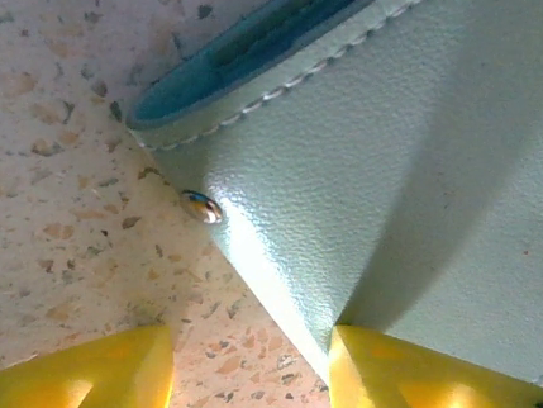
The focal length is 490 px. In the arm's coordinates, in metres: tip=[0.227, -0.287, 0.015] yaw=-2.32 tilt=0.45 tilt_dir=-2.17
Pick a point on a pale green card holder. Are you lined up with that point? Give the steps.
Pale green card holder: pixel (430, 118)
Spot straight below the gripper: (235, 330)
Error right in the image ≈ 0.023 m
Error up in the image ≈ 0.046 m
Image right, in the arm's axes = (cos(yaw), sin(yaw)) = (cos(-2.32), sin(-2.32)) = (-0.681, -0.732)
Image up, in the arm's axes = (-sin(yaw), cos(yaw)) = (0.732, -0.681)
Move = error right * image right + error up * image up = 0.023 * (-0.681, -0.732) + 0.046 * (0.732, -0.681) = (0.018, -0.048) m
Target = tip + move = (0.227, -0.287) + (0.018, -0.048) = (0.245, -0.335) m
Distance to move = sqrt(0.018^2 + (-0.048)^2) = 0.051 m
Lined up (within 0.02 m)? 0.051 >= 0.02, so no
